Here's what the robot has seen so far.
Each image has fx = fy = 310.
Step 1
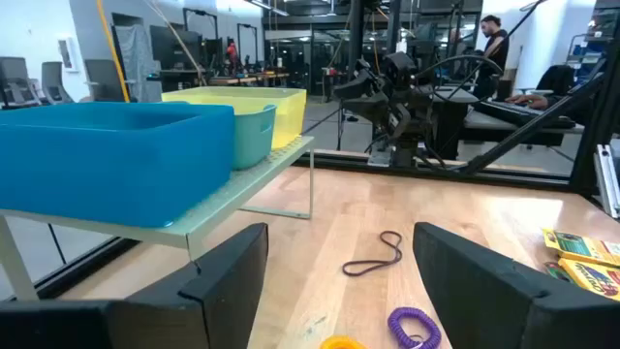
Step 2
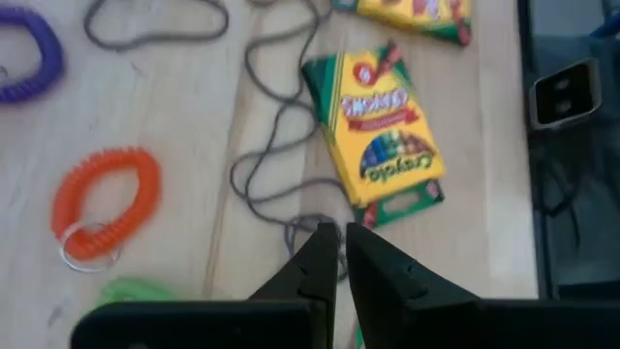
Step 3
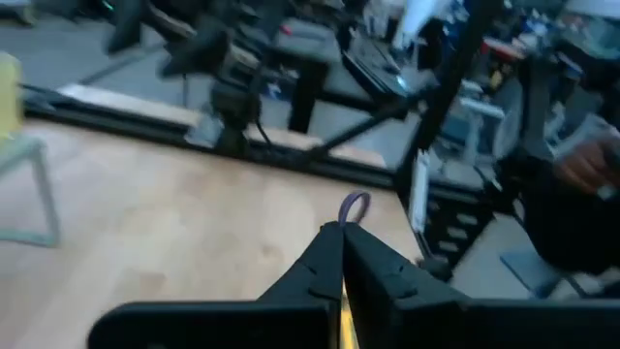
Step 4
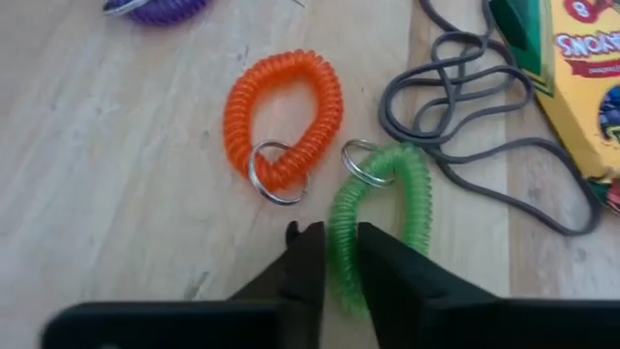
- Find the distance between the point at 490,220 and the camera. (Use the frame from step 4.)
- 0.09 m
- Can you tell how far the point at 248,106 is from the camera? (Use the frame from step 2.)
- 0.19 m
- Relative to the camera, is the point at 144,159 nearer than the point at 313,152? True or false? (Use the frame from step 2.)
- true
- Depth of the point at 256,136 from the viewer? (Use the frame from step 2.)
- 0.19 m
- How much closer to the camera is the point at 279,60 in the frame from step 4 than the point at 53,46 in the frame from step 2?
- 0.07 m
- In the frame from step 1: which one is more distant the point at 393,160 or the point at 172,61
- the point at 172,61
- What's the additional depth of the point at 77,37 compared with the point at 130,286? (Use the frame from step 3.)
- 2.82 m
